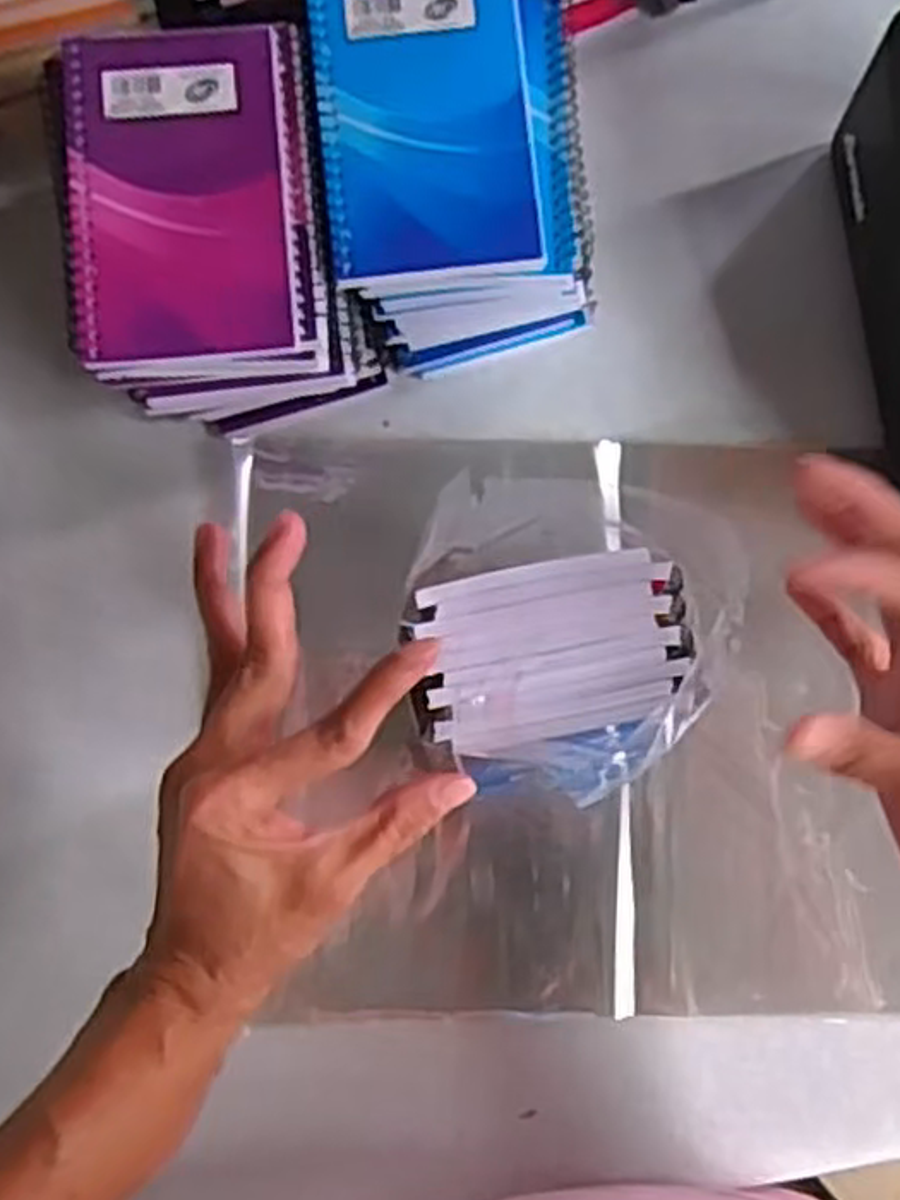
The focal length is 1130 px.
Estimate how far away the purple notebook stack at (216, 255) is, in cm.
48.0
